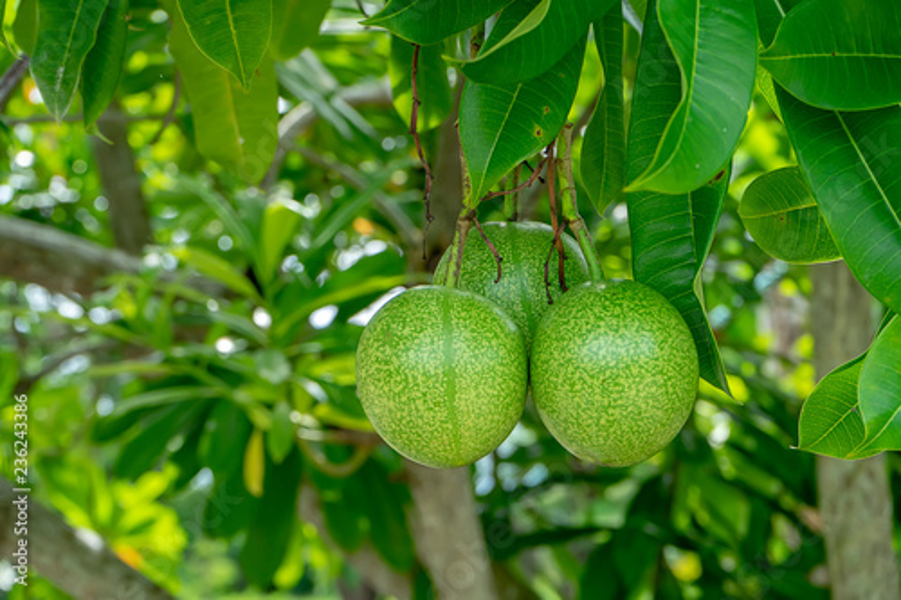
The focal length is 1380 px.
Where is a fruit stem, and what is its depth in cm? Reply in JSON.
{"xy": [573, 202], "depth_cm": 67.6}
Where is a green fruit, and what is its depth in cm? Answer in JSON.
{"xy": [613, 372], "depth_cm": 62.1}
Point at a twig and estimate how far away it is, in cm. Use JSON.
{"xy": [418, 145], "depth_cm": 67.3}
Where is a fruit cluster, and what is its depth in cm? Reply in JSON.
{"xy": [519, 343], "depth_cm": 65.0}
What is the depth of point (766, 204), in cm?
66.1
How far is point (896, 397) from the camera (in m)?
0.566
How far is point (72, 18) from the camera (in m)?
0.674
